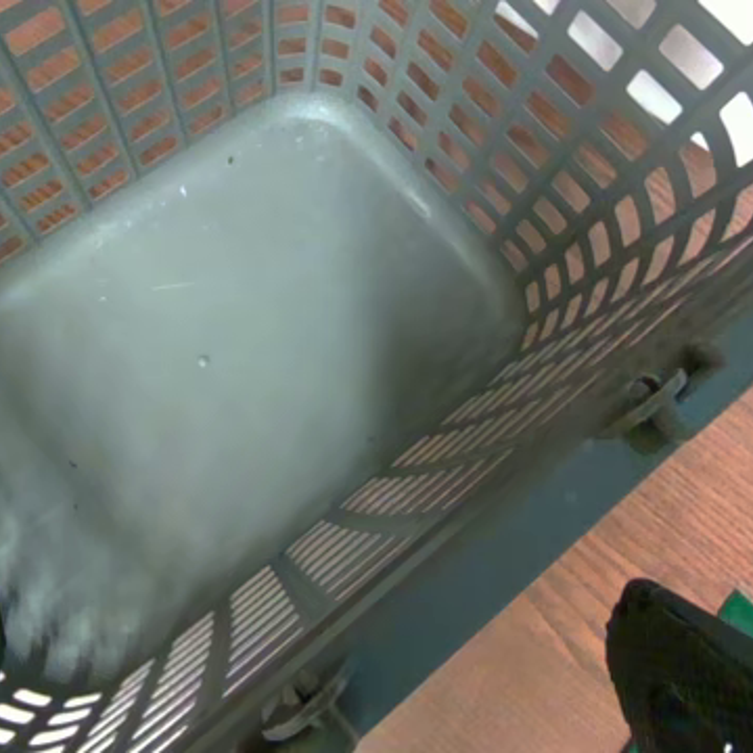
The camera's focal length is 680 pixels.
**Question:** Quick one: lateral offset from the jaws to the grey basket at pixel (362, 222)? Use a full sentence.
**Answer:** Measured left/right from the fingertips, the grey basket sits 3.9cm right.

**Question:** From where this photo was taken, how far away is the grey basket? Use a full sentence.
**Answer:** The grey basket has a depth from the camera of 41.9cm.

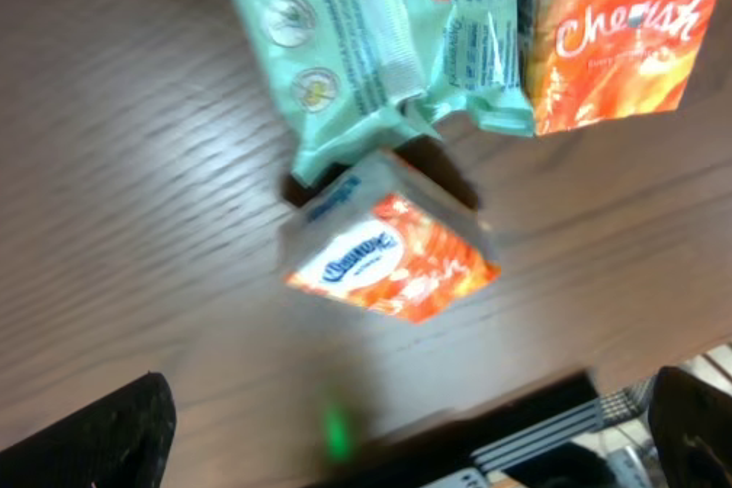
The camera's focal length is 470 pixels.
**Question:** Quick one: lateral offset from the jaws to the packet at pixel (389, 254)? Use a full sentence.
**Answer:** Measured left/right from the fingertips, the packet at pixel (389, 254) sits 0.5cm left.

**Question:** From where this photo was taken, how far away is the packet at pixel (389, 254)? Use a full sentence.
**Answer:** The packet at pixel (389, 254) has a depth from the camera of 15.6cm.

